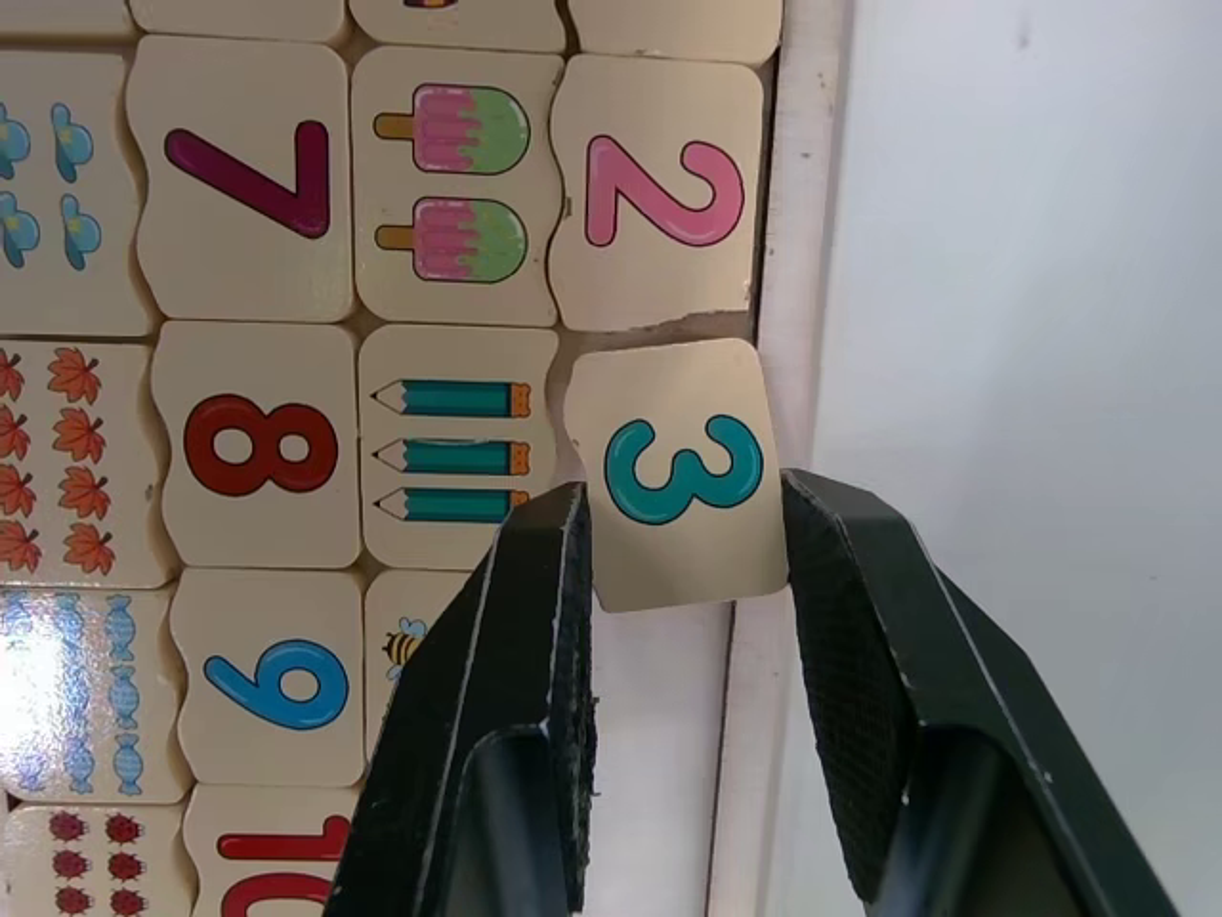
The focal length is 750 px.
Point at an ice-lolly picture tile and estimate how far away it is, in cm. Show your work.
Location: (243, 239)
Edges: (235, 41), (245, 320)
Apparent size = √((245 - 235)² + (320 - 41)²) = 279 px
Actual size ≈ 3.5 cm
Distance from the camera = focal length · actual size / apparent size = 750 · 3.5 / 279 = 9.4 cm
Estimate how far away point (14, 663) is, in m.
0.109
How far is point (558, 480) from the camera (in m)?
0.106
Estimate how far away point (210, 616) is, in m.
0.109
